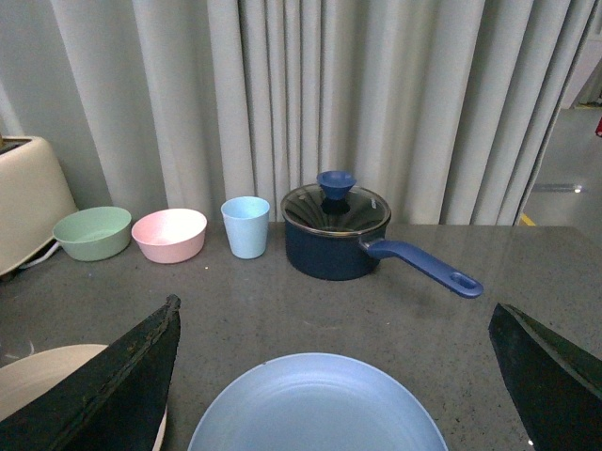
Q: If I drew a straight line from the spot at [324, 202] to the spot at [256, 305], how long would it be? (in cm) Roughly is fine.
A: About 20 cm, straight-line.
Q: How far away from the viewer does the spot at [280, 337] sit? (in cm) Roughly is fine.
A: 47 cm, roughly.
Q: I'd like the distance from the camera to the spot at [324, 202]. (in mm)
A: That's 598 mm.
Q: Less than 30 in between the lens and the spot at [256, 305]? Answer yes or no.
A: Yes.
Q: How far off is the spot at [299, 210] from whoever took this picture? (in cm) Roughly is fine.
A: Its depth is about 58 cm.
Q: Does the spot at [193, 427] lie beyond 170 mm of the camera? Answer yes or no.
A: Yes.
